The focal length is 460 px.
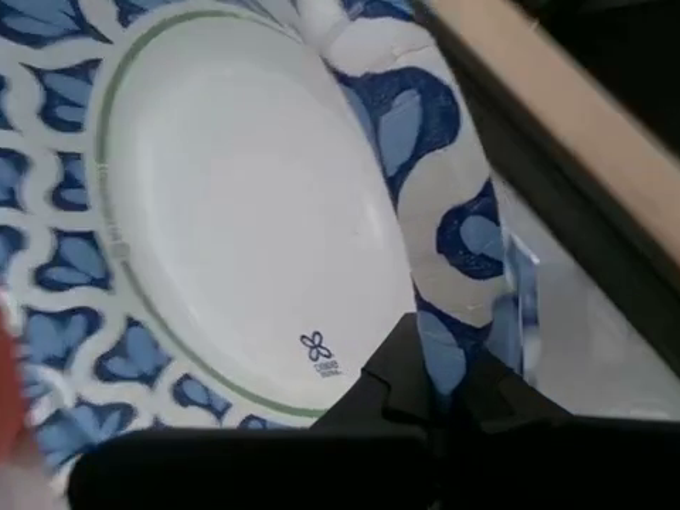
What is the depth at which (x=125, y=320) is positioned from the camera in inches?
7.05

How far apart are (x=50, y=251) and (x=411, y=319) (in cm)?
14.2

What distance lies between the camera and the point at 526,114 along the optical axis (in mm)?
162

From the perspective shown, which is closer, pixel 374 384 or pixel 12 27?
pixel 374 384

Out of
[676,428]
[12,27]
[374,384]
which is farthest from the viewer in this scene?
[12,27]

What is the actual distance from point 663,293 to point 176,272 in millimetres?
168

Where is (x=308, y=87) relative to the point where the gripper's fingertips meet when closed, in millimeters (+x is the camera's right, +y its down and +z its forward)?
(-27, -65, 19)

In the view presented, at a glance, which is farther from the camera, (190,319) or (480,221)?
(190,319)

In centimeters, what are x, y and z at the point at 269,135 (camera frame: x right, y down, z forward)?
(-2.1, -3.6, 14.2)

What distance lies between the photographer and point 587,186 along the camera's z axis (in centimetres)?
14.0

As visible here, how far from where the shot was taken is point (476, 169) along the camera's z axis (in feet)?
0.237

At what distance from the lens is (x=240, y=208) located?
159 mm

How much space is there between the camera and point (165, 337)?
17.8 centimetres

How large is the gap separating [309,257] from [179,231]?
2.20 inches

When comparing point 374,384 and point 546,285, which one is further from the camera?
point 546,285

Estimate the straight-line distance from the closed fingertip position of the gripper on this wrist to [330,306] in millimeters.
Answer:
47

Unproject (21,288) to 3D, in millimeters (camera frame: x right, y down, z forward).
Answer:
(-110, 12, 167)

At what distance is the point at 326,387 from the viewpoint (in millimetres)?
155

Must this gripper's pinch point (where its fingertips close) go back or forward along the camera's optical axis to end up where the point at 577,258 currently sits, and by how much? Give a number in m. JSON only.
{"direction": "forward", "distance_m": 0.040}

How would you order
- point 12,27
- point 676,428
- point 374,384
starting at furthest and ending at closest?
point 12,27, point 374,384, point 676,428

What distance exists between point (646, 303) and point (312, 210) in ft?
0.351

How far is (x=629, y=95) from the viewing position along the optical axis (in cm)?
51.4

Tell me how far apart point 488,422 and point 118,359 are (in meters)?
0.153

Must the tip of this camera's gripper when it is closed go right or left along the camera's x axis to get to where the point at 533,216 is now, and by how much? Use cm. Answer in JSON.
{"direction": "right", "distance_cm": 5.1}

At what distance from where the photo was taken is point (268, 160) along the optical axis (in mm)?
147

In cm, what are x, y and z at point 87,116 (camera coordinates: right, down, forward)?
(-8.4, -4.6, 15.9)

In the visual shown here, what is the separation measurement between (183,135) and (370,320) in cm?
8.6
